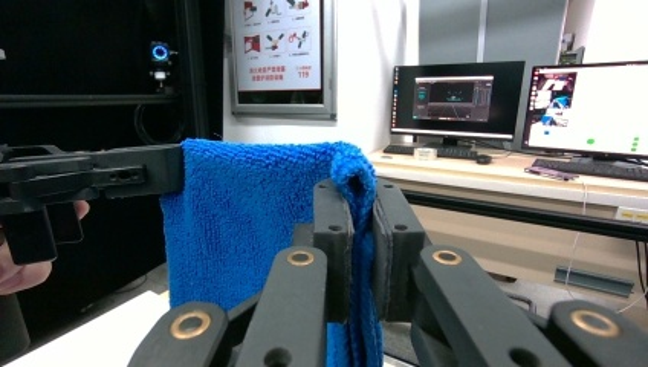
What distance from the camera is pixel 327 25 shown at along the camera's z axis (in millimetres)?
1401

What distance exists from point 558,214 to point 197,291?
3.322 ft

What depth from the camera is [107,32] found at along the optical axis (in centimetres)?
131.9

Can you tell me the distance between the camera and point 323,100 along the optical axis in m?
1.52

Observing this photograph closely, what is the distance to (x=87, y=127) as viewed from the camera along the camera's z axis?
4.307 ft

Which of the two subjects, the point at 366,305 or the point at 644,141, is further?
the point at 644,141

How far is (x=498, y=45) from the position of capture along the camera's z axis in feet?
5.46

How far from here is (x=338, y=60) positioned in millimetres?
1354

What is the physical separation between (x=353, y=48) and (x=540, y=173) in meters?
0.90

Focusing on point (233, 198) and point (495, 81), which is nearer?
point (233, 198)

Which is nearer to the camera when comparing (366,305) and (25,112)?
(366,305)

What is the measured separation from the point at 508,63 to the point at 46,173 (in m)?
1.73

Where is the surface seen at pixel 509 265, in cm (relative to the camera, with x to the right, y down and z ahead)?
(73.9, 32.6, 131.1)

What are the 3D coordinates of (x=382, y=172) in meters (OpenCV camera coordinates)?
(0.257, -0.048, 1.437)

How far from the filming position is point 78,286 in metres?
1.45

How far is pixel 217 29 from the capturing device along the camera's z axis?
147.8 centimetres

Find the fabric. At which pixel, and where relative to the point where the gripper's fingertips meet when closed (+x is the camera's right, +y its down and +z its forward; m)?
[245,222], offset (-0.048, 0.013, 0.053)

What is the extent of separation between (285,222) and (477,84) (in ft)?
5.53
